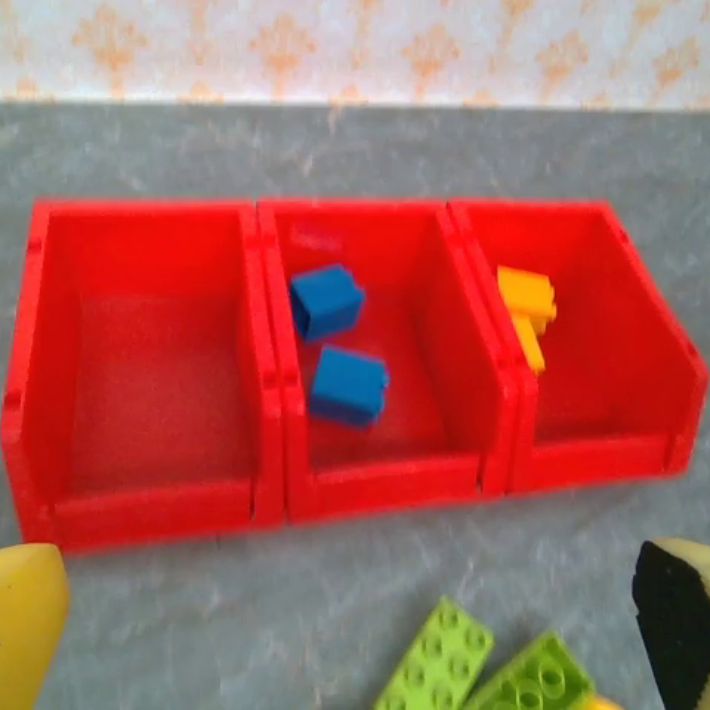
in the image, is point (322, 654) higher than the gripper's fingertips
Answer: No.
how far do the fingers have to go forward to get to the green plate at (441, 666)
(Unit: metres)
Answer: Around 0.116 metres forward.
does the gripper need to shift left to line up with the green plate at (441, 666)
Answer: No
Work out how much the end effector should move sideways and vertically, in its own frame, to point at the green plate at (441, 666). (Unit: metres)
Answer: Move 0.047 metres right and 0.181 metres down.
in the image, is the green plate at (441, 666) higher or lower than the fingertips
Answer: The green plate at (441, 666) is lower in the image.
